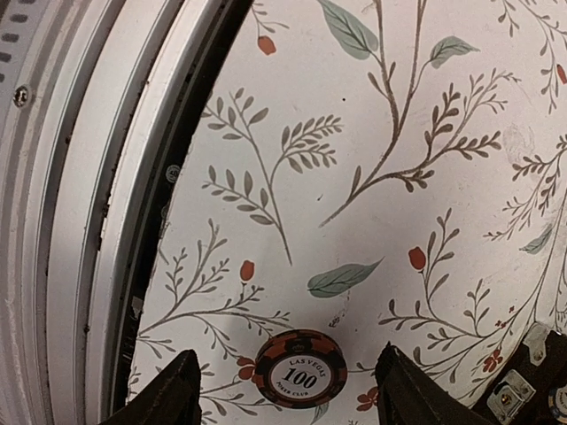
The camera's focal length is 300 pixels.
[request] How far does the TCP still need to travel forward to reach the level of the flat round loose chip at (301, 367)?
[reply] Estimated 1.3 centimetres.
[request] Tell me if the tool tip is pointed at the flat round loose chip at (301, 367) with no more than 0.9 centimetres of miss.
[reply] No.
